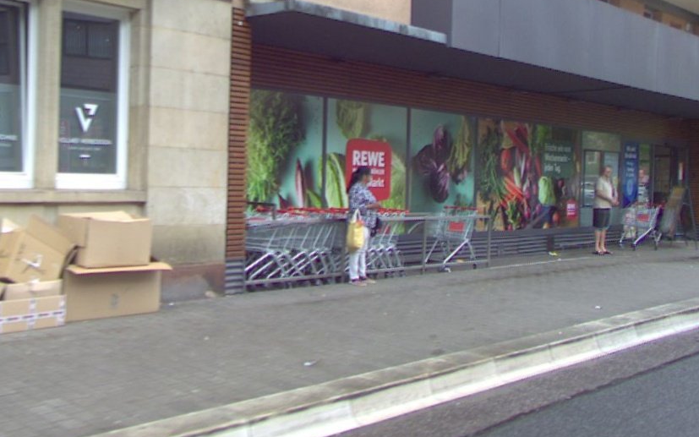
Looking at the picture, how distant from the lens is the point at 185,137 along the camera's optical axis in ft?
29.8

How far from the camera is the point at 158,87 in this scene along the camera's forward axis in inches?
344

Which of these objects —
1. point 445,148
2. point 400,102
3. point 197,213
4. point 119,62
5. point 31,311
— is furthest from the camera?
point 445,148

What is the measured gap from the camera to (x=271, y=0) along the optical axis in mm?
9510

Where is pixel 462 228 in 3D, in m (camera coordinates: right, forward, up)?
(1.75, 14.25, -0.15)

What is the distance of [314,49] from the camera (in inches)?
487

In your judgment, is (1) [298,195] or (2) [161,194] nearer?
(2) [161,194]

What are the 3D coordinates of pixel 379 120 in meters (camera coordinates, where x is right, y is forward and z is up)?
(0.45, 13.80, 1.51)

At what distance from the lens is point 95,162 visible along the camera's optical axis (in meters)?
8.58

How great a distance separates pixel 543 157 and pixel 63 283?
41.2 feet

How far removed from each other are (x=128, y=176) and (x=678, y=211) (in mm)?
16816

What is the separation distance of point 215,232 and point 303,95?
349cm

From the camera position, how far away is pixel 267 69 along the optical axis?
38.2ft

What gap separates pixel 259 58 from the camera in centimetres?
1148

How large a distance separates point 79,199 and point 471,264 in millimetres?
8526

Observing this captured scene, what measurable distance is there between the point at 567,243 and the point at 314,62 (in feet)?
28.6

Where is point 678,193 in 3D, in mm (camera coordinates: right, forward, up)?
(7753, 22625, 624)

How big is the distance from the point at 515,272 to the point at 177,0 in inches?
275

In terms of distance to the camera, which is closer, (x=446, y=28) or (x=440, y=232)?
(x=446, y=28)

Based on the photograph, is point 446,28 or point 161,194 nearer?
point 161,194

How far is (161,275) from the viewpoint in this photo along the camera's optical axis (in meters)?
8.37

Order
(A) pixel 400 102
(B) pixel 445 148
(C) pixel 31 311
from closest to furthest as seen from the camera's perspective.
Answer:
1. (C) pixel 31 311
2. (A) pixel 400 102
3. (B) pixel 445 148

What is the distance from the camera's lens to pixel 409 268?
1398 cm
